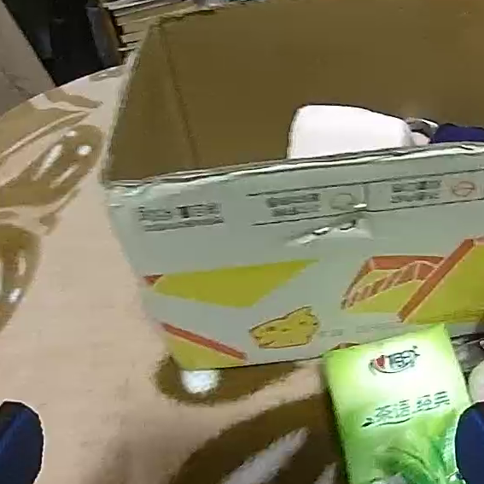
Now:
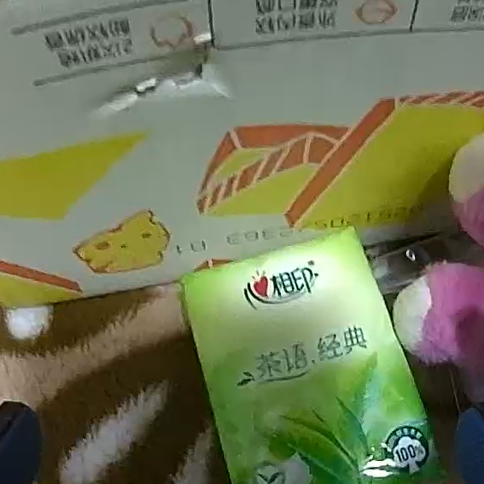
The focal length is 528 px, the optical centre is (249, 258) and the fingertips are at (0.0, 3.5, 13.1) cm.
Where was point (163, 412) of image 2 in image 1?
[302, 448]
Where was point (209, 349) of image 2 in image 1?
[342, 402]
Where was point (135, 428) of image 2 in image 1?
[281, 458]
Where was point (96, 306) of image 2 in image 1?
[255, 372]
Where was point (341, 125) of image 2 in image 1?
[439, 255]
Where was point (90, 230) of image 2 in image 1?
[265, 318]
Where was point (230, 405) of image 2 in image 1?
[355, 439]
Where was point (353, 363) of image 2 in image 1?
[440, 414]
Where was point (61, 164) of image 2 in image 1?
[258, 273]
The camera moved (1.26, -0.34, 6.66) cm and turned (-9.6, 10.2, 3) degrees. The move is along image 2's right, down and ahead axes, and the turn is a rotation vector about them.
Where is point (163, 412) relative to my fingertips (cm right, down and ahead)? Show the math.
Match in image 1: (302, 448)
Lens distortion: too large to triangulate
Depth by eye ≈ 15.0 cm
Right of the camera ≈ -2.6 cm
Down from the camera ≈ 4.5 cm
From the fingertips = (right, down, depth) - fingertips = (-2.6, 4.5, 15.0) - (0.0, 3.5, 13.1) = (-2.6, 1.0, 1.9) cm
Would the fingertips close on that exact spot? no
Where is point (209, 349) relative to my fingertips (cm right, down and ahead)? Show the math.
Match in image 1: (342, 402)
Lens distortion: too large to triangulate
Depth by eye ≈ 13.5 cm
Right of the camera = (x - centre x) · depth / focal length = (209 - 249) · 13.5 / 528 = -1.0 cm
Down from the camera = (y - centre y) · depth / focal length = (349 - 258) · 13.5 / 528 = 2.3 cm
From the fingertips = (right, down, depth) - fingertips = (-1.0, 2.3, 13.5) - (0.0, 3.5, 13.1) = (-1.0, -1.2, 0.4) cm
Would the fingertips close on that exact spot? maybe
